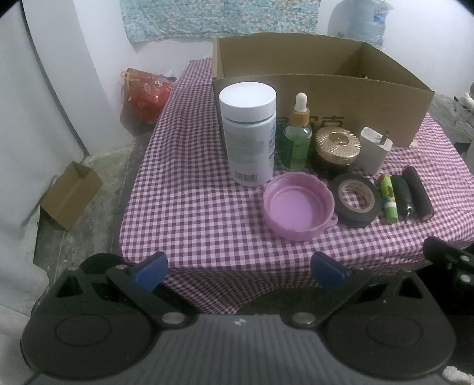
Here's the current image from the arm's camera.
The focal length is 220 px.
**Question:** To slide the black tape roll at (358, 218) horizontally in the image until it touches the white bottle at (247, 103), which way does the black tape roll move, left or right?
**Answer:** left

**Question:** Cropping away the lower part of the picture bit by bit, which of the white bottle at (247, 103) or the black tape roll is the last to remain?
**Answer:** the white bottle

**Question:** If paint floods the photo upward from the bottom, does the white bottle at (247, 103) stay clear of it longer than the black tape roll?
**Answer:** yes

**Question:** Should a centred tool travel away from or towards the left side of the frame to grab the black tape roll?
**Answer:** away from

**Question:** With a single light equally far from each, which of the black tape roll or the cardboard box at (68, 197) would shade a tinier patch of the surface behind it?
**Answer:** the black tape roll

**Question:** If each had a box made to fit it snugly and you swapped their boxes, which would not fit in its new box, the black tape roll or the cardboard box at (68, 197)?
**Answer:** the cardboard box

